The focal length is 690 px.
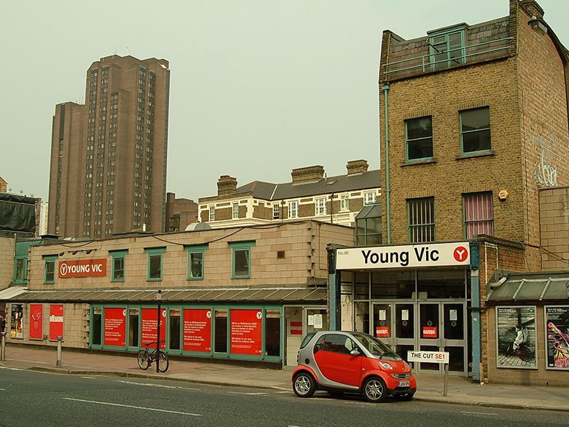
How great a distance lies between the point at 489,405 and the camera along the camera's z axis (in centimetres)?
1669

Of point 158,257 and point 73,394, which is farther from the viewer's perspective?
point 158,257

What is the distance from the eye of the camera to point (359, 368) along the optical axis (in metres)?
17.3

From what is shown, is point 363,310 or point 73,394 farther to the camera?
point 363,310

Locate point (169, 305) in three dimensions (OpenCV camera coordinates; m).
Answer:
(-5.23, 4.17, 31.15)

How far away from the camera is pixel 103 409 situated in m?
14.6

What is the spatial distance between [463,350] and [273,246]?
9089 mm

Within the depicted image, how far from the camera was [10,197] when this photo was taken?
5640 cm

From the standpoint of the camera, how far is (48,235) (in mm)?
43412

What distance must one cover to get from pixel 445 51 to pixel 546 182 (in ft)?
20.2

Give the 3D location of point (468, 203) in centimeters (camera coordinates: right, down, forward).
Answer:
(668, -35, 2490)

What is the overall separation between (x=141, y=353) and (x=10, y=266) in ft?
71.1

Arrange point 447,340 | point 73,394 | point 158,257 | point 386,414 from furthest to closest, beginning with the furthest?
point 158,257 > point 447,340 > point 73,394 > point 386,414

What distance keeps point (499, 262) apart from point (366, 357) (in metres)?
7.40

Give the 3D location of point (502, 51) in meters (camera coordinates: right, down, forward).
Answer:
(7.73, -5.77, 24.44)

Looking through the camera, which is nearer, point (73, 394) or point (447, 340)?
point (73, 394)

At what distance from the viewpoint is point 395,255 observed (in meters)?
23.5

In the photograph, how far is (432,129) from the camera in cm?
2584

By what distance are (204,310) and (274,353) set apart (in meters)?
4.35

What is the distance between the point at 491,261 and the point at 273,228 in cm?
979

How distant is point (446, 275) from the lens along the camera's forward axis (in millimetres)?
24027

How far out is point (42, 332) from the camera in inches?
1482

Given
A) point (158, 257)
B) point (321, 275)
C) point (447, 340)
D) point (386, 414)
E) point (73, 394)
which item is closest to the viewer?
point (386, 414)
